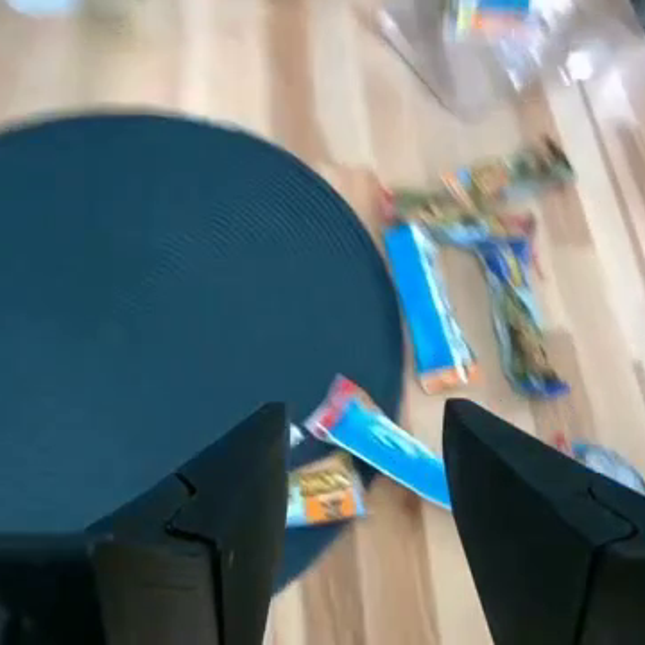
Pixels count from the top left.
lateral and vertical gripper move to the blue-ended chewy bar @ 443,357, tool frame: Right by 3 in / down by 4 in
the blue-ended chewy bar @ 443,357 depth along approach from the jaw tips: 10 in
